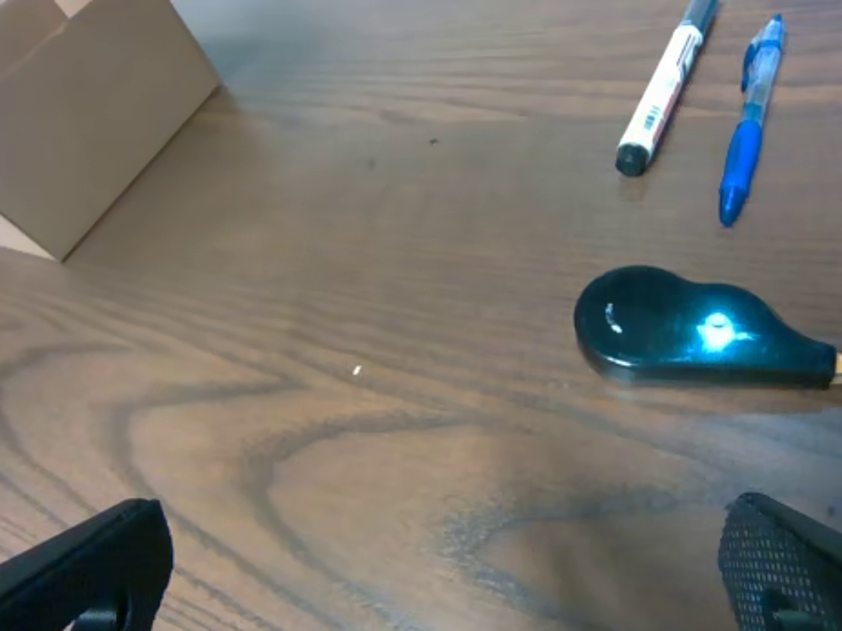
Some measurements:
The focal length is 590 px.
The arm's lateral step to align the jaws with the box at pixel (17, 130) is 25.4 cm to the left.
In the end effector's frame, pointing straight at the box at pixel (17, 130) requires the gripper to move up.
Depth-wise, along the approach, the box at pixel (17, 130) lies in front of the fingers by 29.2 cm.
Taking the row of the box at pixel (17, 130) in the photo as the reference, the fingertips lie below it.
